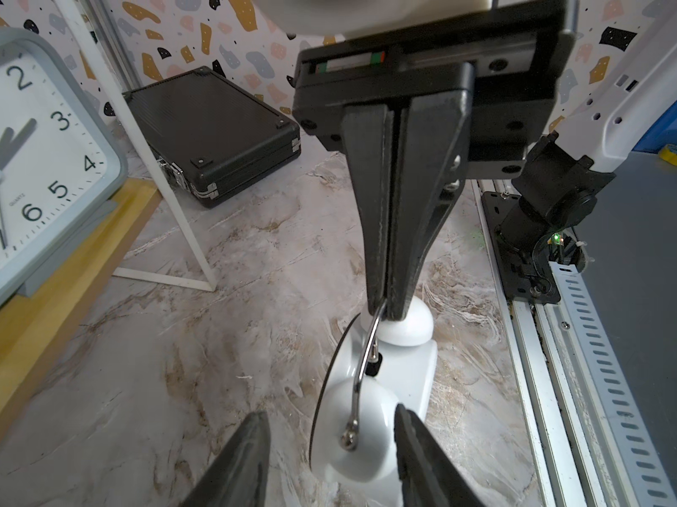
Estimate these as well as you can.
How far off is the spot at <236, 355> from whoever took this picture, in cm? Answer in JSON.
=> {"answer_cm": 32.0}
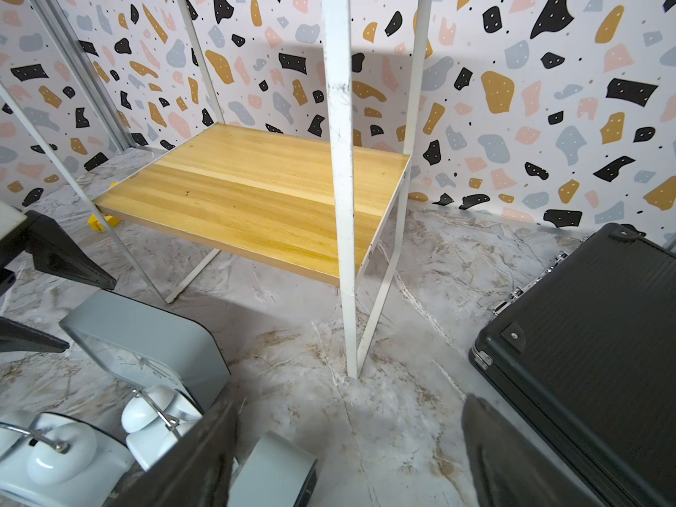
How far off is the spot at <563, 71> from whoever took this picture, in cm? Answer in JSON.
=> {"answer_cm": 37.0}
